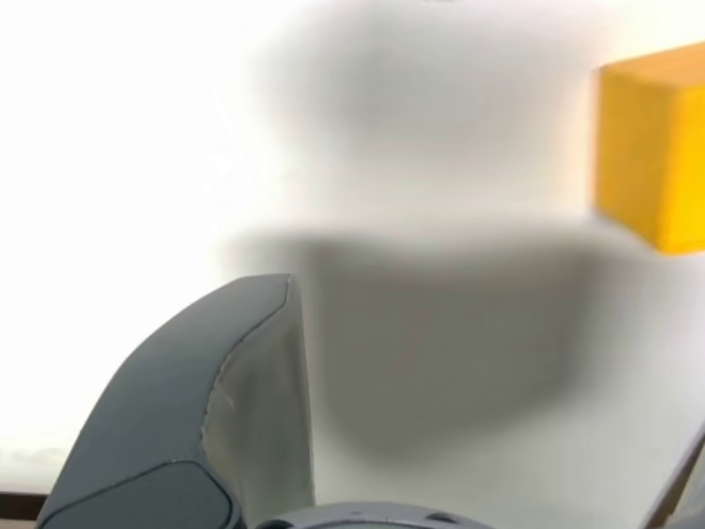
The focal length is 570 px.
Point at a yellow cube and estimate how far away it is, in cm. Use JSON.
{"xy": [685, 144], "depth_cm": 12.5}
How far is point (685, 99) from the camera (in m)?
0.120
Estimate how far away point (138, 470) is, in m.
0.075
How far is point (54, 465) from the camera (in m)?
0.232
